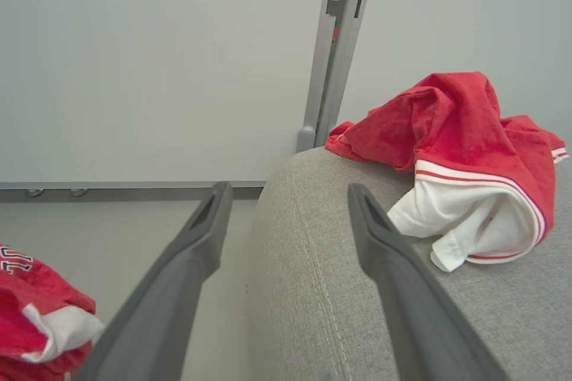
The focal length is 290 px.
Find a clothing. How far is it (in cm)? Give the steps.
Pixel: (481, 157)
Edges: (400, 94), (533, 246)
Size in pixels = √((533 − 400)² + (246 − 94)²) = 202 px
Actual size ≈ 15.4 cm
Distance from the camera = focal length × actual size ÷ size in pixels = 290 × 15.4 ÷ 202 = 22.1 cm
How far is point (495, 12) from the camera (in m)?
0.562
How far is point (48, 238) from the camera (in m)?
0.654
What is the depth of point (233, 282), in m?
0.614
